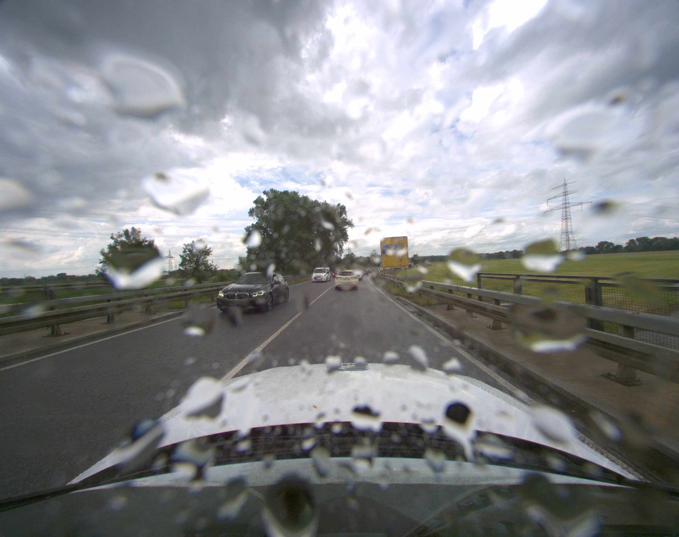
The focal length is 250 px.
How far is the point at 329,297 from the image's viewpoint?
45.3ft

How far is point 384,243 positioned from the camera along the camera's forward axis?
3850cm

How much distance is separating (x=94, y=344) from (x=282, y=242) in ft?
226

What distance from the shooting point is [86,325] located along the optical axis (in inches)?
277

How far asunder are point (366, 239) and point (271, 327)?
109ft

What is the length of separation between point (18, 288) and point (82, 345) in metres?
2.54

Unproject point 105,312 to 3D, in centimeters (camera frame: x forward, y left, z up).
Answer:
(672, 632, -119)

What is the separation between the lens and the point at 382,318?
7.66 meters

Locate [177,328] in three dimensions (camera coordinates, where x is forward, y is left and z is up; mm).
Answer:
(6660, 4366, -1593)

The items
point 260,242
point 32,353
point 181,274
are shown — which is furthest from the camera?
point 260,242

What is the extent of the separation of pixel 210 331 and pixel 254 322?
4.26 ft

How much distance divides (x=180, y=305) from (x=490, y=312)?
37.5ft

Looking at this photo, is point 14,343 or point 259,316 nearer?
point 14,343

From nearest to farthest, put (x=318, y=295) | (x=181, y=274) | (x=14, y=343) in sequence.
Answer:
(x=14, y=343) → (x=318, y=295) → (x=181, y=274)

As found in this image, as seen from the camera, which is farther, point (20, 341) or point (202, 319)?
point (202, 319)

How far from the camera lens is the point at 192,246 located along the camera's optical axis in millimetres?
42935

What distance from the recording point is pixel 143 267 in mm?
30988

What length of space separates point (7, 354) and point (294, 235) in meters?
69.9

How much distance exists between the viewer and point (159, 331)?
253 inches

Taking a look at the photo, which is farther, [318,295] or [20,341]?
[318,295]

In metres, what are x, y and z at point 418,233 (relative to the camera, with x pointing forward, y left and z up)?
(37.34, -10.93, 4.89)

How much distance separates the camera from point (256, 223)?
77.6 m

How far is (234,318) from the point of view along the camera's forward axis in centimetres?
909
